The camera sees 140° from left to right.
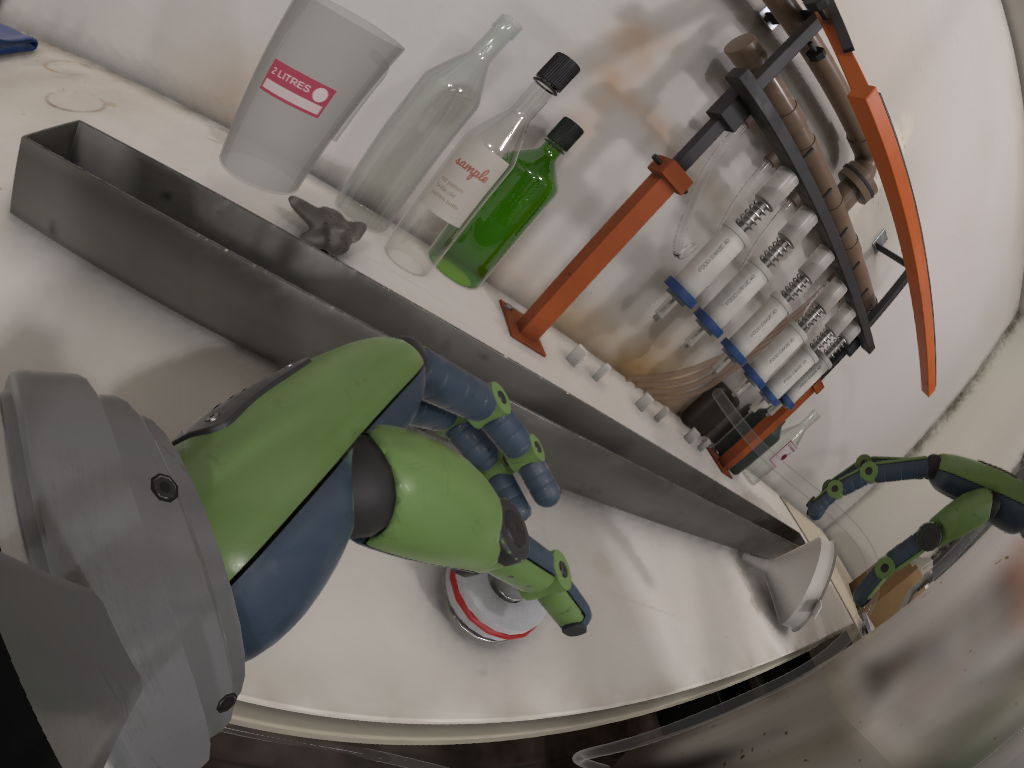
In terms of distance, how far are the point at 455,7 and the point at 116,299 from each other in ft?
1.637

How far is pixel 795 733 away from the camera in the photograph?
0.424 metres

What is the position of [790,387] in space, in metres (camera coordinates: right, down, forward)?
(0.528, 0.007, 0.677)

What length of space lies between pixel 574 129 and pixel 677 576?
514 millimetres

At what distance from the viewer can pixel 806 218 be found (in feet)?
1.536

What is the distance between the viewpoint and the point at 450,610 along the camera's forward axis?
0.179 m

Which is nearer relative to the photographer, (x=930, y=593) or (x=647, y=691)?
(x=647, y=691)

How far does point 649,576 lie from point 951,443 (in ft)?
7.773

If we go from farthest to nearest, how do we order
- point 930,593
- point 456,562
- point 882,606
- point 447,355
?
point 882,606 → point 930,593 → point 447,355 → point 456,562

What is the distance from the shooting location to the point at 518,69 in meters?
0.440

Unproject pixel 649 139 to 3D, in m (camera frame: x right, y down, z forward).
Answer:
(0.201, -0.358, 0.521)

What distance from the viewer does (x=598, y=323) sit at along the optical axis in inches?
27.94

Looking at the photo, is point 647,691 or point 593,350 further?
point 593,350

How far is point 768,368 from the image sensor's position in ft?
2.072

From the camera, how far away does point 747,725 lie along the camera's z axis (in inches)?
21.13

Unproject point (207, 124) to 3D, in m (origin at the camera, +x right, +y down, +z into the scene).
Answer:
(-0.394, -0.336, 0.369)

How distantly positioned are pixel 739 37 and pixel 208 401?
2.332ft

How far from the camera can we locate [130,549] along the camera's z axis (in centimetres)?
2.8

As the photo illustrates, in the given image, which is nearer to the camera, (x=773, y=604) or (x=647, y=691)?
(x=647, y=691)

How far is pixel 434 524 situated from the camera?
85 millimetres

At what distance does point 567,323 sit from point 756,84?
47.3cm

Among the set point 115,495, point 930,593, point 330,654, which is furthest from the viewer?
point 930,593

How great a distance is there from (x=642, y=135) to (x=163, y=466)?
648mm
